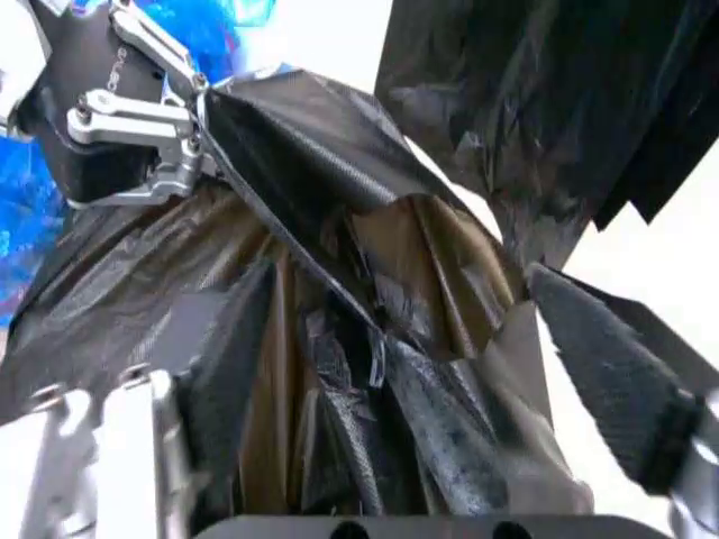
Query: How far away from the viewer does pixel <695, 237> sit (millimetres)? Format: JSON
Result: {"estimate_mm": 334}
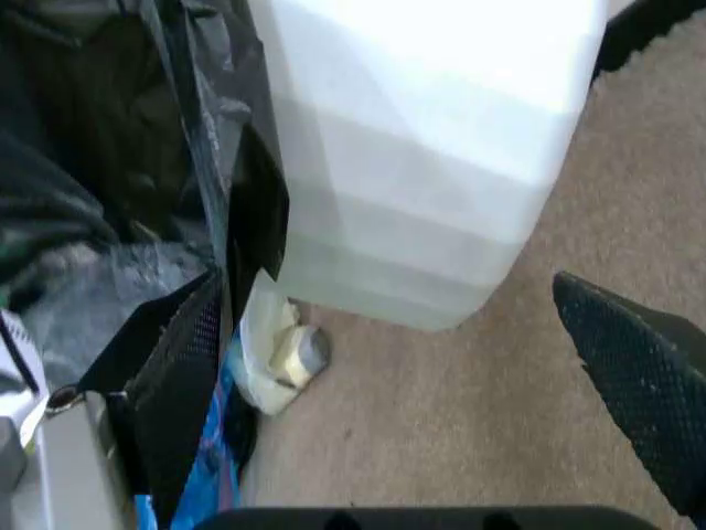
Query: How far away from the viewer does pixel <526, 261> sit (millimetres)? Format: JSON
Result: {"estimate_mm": 447}
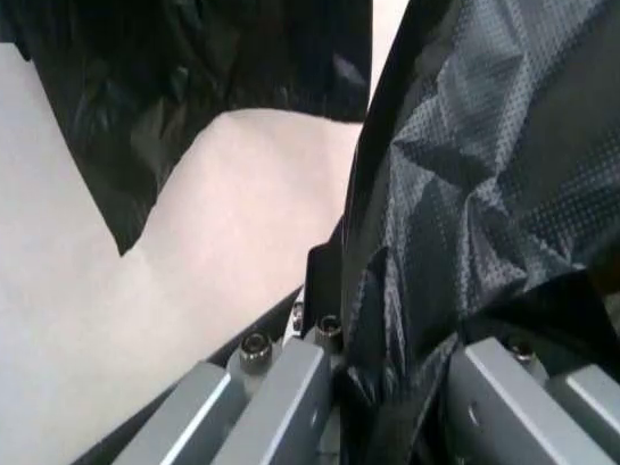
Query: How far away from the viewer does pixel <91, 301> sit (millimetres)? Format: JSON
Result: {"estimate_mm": 400}
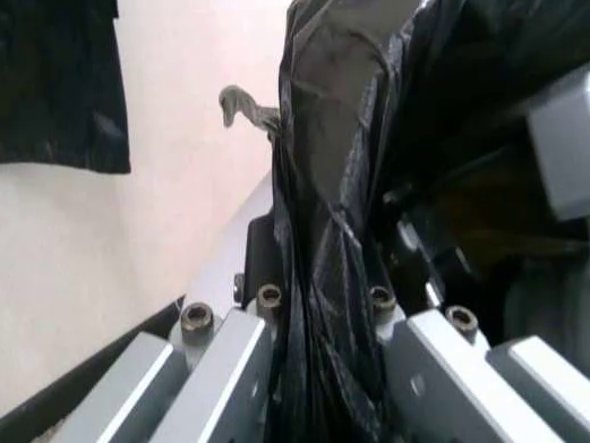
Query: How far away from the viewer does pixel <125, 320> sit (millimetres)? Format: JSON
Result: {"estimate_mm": 558}
